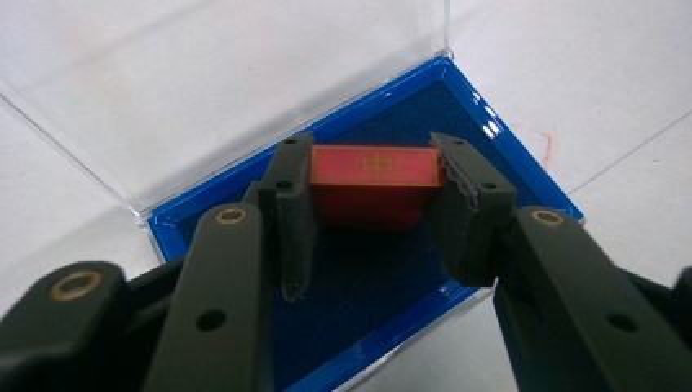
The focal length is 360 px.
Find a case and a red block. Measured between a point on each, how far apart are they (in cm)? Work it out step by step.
Case: at (164, 90), depth ≈ 16.0 cm
Red block: at (376, 183), depth ≈ 8.2 cm
Offset across the image ≈ 10.0 cm
Depth offset = 16.0 - 8.2 = 7.8 cm
Straight-line distance = sqrt(offset across the image^2 + depth offset^2) = sqrt(10.0^2 + 7.8^2) = 12.7 cm
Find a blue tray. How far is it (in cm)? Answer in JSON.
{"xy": [382, 289], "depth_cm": 11.9}
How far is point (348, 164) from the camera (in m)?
0.08
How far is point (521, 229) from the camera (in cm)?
7.2
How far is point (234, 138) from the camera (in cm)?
15.3
